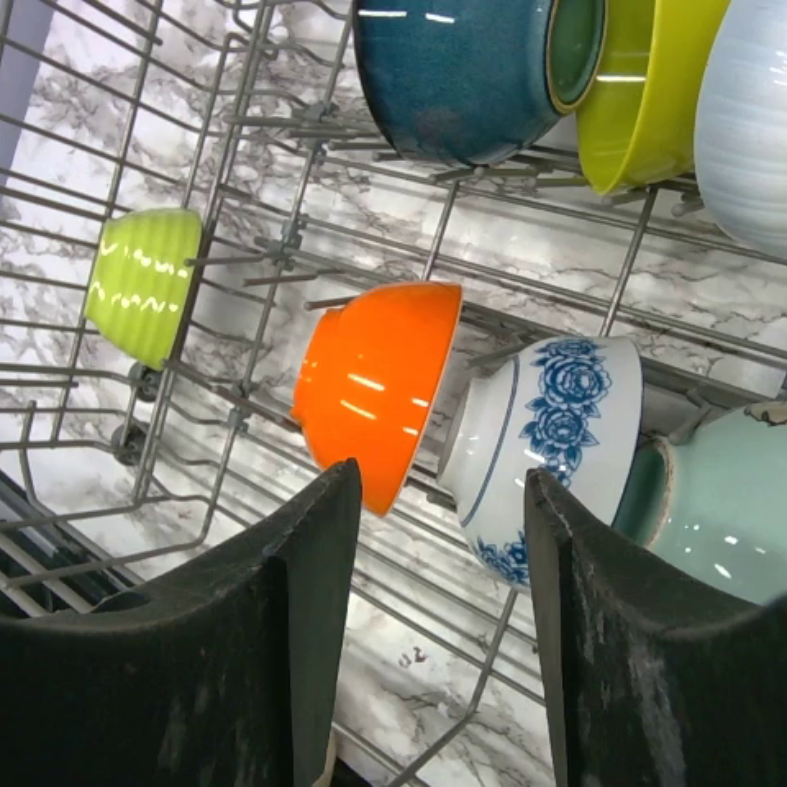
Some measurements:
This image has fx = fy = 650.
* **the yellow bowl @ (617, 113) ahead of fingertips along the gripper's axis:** 201 mm.
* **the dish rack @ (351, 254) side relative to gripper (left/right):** Left.
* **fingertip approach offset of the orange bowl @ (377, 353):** 106 mm.
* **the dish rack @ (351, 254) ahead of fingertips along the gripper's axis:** 272 mm.
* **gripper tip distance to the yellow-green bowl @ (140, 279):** 296 mm.
